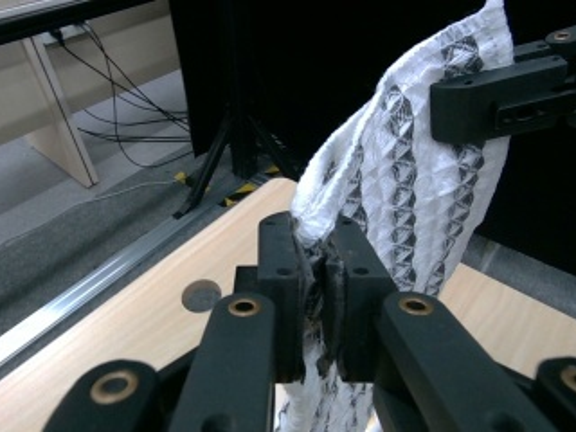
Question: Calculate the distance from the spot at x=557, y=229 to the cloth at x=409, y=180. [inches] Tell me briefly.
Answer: Roughly 51.1 inches in a straight line.

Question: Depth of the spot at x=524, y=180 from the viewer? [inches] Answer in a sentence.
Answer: The camera is 46.0 inches from the spot at x=524, y=180.

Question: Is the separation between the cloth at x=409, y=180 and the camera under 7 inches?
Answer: Yes

